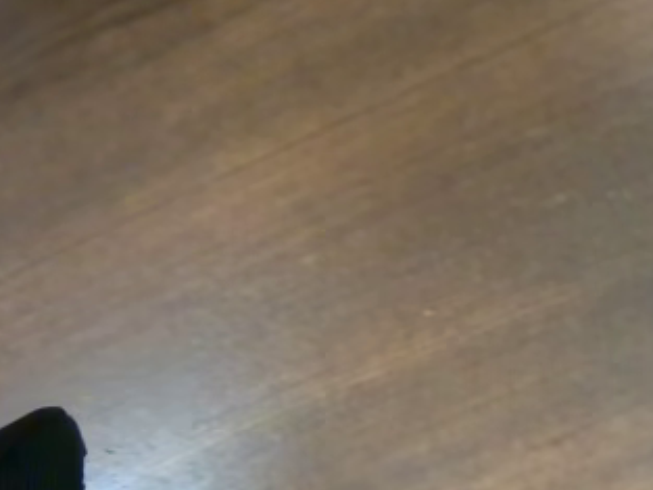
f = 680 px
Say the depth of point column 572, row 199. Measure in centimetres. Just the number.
26.1
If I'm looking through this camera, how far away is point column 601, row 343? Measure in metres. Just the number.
0.272
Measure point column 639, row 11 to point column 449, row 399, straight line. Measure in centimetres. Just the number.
17.8
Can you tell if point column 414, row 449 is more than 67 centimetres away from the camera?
No.
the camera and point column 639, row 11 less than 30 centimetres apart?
Yes.
